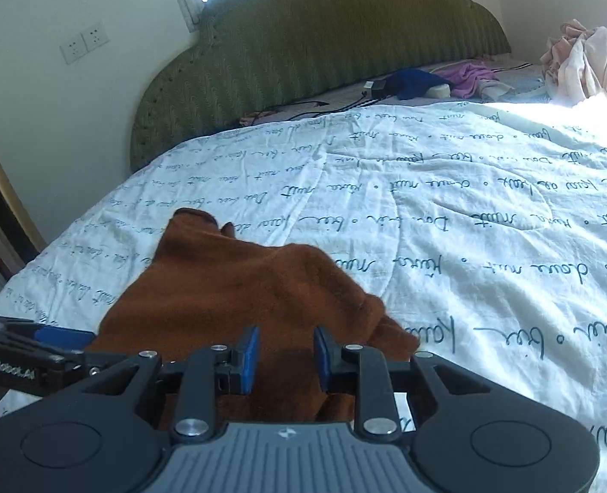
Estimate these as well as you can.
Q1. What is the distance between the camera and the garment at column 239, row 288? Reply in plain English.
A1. Looking through the camera, the garment at column 239, row 288 is about 22.7 cm away.

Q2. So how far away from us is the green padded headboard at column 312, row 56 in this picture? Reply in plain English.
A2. The distance from the camera to the green padded headboard at column 312, row 56 comes out to 105.7 cm.

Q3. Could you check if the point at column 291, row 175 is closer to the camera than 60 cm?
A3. yes

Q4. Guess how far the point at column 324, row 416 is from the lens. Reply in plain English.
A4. The distance between the lens and the point at column 324, row 416 is 13.4 cm.

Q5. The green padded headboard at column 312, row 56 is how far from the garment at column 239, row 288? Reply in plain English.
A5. From the garment at column 239, row 288 to the green padded headboard at column 312, row 56 it is 111.9 cm.

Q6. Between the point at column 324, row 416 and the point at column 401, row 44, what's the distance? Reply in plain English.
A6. From the point at column 324, row 416 to the point at column 401, row 44 it is 147.4 cm.

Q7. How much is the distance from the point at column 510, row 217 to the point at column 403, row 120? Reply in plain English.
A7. The Euclidean distance from the point at column 510, row 217 to the point at column 403, row 120 measures 27.9 cm.

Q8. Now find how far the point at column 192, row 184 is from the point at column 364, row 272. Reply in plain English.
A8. The direct distance between the point at column 364, row 272 and the point at column 192, row 184 works out to 36.9 cm.

